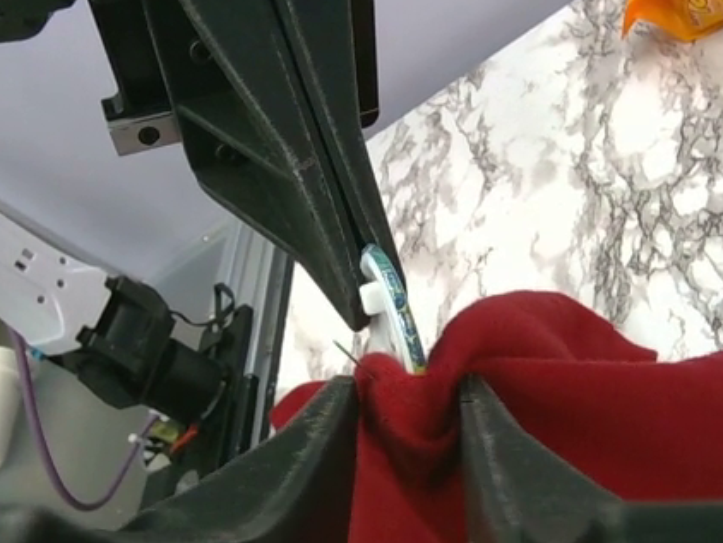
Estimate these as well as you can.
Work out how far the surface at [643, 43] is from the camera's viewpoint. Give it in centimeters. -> About 49.4 cm
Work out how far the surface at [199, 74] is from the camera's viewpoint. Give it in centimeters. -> About 18.3 cm
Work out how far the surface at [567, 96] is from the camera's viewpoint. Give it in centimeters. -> About 52.3 cm
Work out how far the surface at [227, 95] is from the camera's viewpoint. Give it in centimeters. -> About 18.6 cm
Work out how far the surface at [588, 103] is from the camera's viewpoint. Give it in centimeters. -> About 50.0 cm
